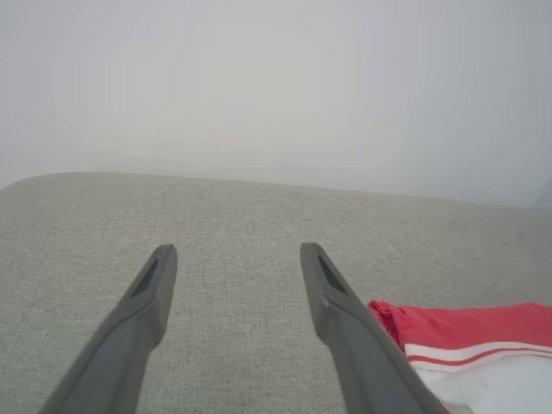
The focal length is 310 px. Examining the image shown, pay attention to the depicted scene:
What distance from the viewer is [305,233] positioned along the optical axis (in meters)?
0.342

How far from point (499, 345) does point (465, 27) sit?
1.697ft

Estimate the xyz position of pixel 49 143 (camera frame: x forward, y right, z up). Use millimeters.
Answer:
(552, -432, 122)

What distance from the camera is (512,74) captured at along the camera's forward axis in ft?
1.934

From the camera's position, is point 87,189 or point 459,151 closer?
point 87,189

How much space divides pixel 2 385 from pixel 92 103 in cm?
48.8

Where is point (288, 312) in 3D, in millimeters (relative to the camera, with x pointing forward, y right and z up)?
(249, 9, -83)

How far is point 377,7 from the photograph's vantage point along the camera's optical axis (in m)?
0.495

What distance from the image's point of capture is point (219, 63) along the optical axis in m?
0.519

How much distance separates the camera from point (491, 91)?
604mm

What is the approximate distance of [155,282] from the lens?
0.267 feet

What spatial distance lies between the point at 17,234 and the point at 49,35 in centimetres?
36.9

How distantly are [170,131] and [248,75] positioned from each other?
17.6 cm

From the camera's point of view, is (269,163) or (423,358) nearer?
(423,358)

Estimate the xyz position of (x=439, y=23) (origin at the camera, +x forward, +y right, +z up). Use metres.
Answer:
(0.524, 0.267, 0.299)

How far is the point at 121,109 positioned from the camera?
53.8cm

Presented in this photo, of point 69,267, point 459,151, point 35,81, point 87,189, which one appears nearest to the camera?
point 69,267

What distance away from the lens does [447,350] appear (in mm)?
223

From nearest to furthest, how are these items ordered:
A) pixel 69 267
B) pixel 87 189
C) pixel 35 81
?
pixel 69 267
pixel 87 189
pixel 35 81

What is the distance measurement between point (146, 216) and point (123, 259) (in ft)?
0.238

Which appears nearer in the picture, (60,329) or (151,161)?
(60,329)

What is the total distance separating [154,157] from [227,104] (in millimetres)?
178

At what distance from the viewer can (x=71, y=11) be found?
44.7 cm
